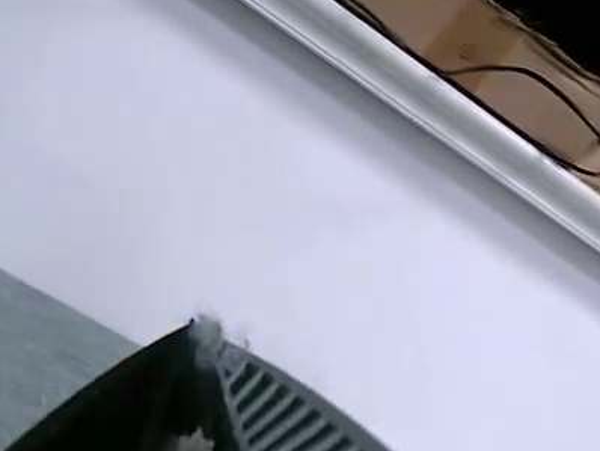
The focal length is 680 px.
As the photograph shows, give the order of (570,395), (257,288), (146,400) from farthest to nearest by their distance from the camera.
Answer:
(570,395) > (257,288) > (146,400)

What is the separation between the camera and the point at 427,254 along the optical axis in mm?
507

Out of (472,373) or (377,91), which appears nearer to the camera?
(377,91)

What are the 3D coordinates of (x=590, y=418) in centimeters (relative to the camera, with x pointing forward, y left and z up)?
(57.1, -23.3, -15.6)

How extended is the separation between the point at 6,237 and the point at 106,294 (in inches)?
3.11

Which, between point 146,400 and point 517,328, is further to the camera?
point 517,328

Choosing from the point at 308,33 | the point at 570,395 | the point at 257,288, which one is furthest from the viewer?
the point at 570,395

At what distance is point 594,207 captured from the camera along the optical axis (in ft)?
1.570

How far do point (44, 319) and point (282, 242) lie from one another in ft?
0.564

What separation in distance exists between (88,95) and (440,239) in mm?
267

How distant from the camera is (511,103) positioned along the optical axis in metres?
0.457

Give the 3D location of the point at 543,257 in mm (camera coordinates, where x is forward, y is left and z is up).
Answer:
(522, -179, -24)

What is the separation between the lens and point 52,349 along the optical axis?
41.1 centimetres

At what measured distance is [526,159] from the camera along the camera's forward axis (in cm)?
46.1

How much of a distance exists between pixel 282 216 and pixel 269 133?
6.0cm

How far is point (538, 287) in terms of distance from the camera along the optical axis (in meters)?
0.528

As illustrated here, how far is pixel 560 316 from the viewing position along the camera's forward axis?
0.539 m

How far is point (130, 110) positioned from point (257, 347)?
0.197m

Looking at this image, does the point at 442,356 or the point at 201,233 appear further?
the point at 442,356

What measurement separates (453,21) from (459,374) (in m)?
0.264

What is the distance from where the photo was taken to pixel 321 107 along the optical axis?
46.3 centimetres

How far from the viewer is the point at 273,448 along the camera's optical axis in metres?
0.097

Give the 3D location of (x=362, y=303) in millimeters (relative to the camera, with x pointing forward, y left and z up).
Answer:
(511, -46, -58)
